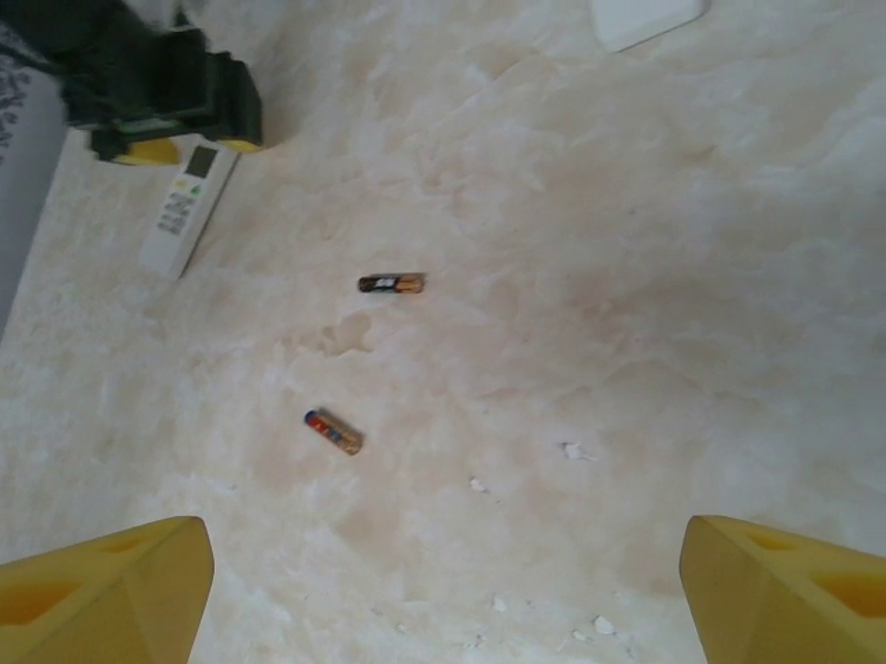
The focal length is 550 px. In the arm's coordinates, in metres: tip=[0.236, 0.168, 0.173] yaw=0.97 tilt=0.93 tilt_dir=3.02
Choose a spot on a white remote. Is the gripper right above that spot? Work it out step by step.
White remote: at (198, 186)
Where the gripper would land: (648, 533)
Gap right in the image ≈ -0.320 m
Gap up in the image ≈ 0.273 m
Image right, in the arm's axes = (cos(yaw), sin(yaw)) = (cos(0.97), sin(0.97)) = (0.565, 0.825)
Image up, in the arm's axes = (-sin(yaw), cos(yaw)) = (-0.825, 0.565)
Move = gap right × image right + gap up × image up = -0.320 × (0.565, 0.825) + 0.273 × (-0.825, 0.565) = (-0.406, -0.110) m
New position = tip + move = (0.236, 0.168) + (-0.406, -0.110) = (-0.170, 0.058) m
Distance to move = √((-0.406)² + (-0.110)²) = 0.421 m
Lined up (within 0.02 m)? 0.421 ≥ 0.02, so no
